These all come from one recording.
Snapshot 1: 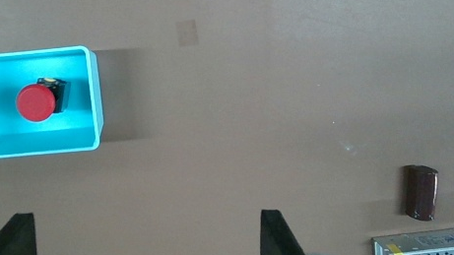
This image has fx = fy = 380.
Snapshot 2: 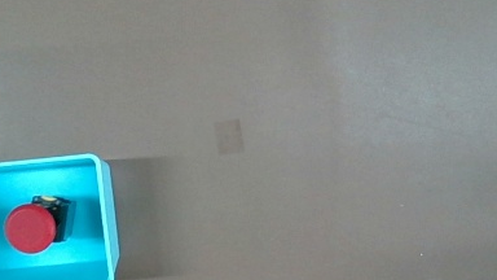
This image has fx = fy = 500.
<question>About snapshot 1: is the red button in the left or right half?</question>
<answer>left</answer>
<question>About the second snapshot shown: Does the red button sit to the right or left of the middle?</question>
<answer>left</answer>
